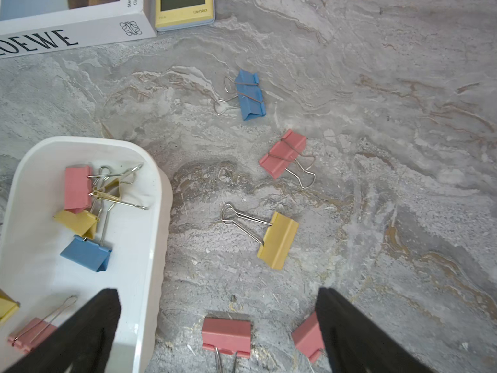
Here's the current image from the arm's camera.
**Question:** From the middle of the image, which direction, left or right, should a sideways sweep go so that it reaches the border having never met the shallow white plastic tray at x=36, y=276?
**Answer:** right

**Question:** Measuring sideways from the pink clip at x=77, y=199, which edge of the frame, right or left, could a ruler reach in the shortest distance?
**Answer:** left

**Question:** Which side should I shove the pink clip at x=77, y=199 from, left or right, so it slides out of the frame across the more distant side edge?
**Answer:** left

